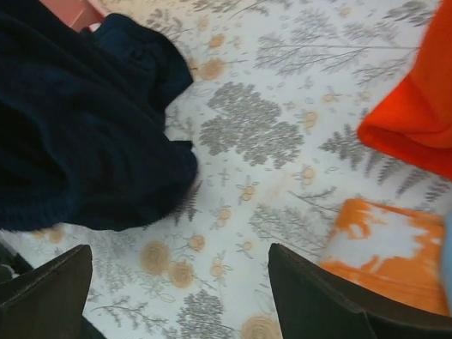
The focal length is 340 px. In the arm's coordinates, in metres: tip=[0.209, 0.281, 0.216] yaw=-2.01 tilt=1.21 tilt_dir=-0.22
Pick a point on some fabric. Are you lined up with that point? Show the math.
Fabric: pixel (412, 126)
Spot straight below the gripper: (287, 281)
Error right in the picture ≈ 0.115 m
Error up in the picture ≈ 0.110 m
Picture right, in the arm's axes = (cos(yaw), sin(yaw)) = (cos(-2.01), sin(-2.01)) = (-0.425, -0.905)
Picture up, in the arm's axes = (-sin(yaw), cos(yaw)) = (0.905, -0.425)
Move = error right · picture right + error up · picture up = 0.115 · (-0.425, -0.905) + 0.110 · (0.905, -0.425) = (0.051, -0.151) m
New position = tip + move = (0.209, 0.281) + (0.051, -0.151) = (0.260, 0.130) m
Distance to move = √(0.051² + (-0.151)²) = 0.159 m
Lined up (within 0.02 m)? 0.159 ≥ 0.02, so no
